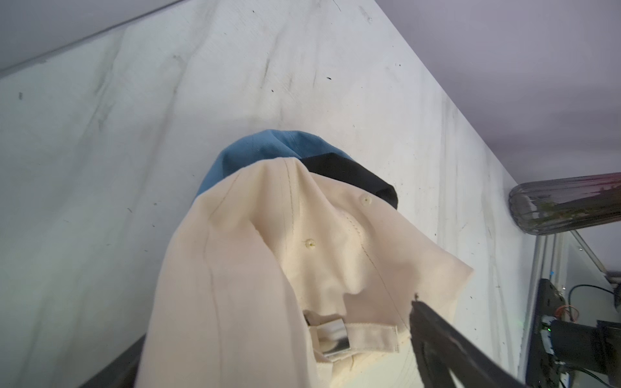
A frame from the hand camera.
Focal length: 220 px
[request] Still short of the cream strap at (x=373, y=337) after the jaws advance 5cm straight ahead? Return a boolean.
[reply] False
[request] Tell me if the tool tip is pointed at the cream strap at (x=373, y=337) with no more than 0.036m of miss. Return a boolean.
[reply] False
